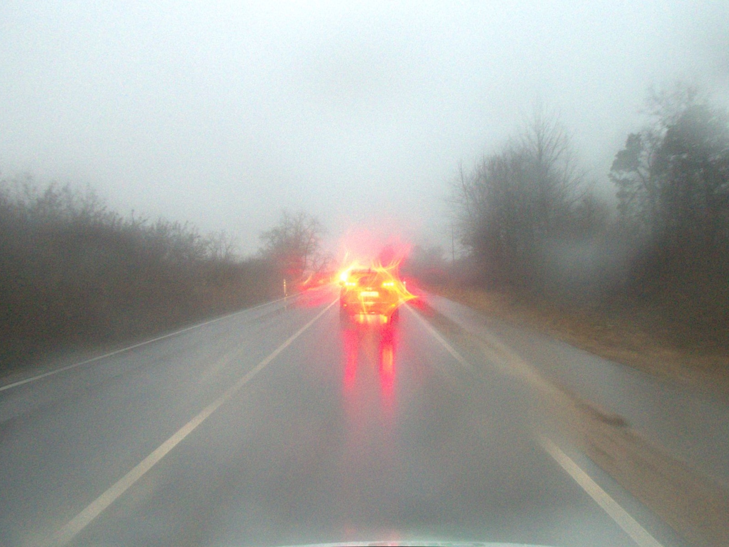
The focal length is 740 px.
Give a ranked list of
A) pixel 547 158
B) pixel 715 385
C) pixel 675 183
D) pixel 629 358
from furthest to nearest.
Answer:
pixel 547 158 → pixel 675 183 → pixel 629 358 → pixel 715 385

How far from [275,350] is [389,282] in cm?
774

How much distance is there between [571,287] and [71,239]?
27.3 metres

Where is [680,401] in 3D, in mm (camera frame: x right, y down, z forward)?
(4290, 1655, 9850)

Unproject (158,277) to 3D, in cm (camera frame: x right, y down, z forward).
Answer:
(-923, 18, 3335)

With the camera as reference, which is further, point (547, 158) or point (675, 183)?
point (547, 158)

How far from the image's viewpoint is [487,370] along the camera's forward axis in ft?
36.5

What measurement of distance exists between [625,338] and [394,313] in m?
6.22

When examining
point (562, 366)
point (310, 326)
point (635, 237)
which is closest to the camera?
point (562, 366)

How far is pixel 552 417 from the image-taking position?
817cm

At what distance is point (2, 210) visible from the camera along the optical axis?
2085 centimetres

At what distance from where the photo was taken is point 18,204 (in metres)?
20.9

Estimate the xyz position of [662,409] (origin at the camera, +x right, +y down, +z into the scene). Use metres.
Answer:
(3.83, 1.66, 9.32)

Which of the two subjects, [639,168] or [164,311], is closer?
[639,168]

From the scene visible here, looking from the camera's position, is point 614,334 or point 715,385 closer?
point 715,385

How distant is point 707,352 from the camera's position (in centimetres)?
1465

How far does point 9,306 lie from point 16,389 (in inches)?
421

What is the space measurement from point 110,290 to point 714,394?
2166cm

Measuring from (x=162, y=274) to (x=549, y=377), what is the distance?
1002 inches

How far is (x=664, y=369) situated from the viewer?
43.2 feet

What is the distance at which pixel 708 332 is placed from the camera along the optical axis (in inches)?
576

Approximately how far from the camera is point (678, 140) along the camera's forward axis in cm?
2731

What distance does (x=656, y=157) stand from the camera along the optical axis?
28.3 meters
